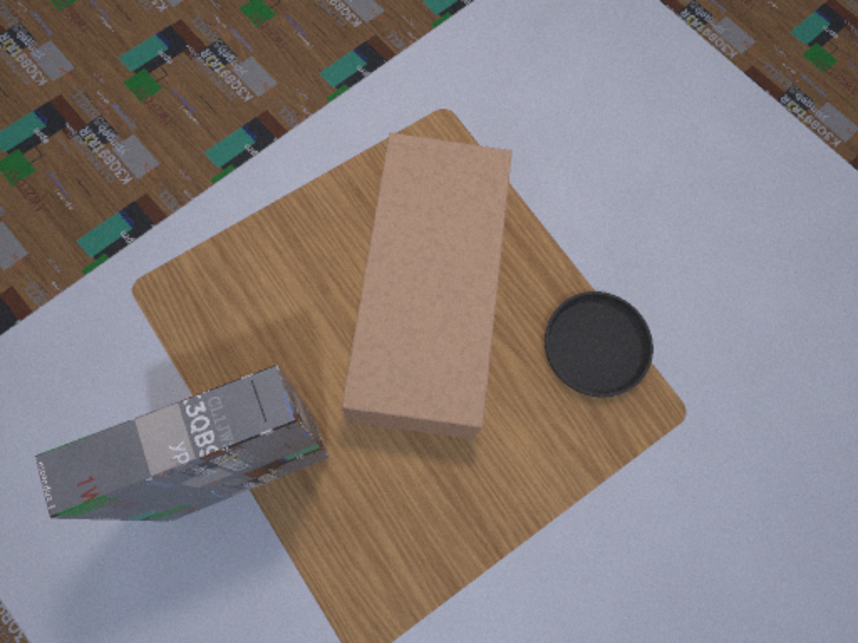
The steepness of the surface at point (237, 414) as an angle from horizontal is 0°.
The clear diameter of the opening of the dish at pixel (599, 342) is 2.9 inches.
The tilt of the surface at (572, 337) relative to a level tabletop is 0°.
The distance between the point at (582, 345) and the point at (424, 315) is 5.1 inches.
